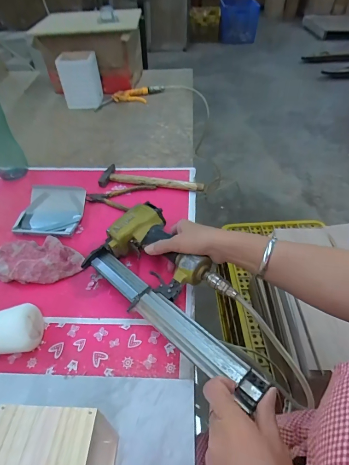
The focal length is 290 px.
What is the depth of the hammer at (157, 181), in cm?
68.4
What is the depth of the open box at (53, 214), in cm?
60.8
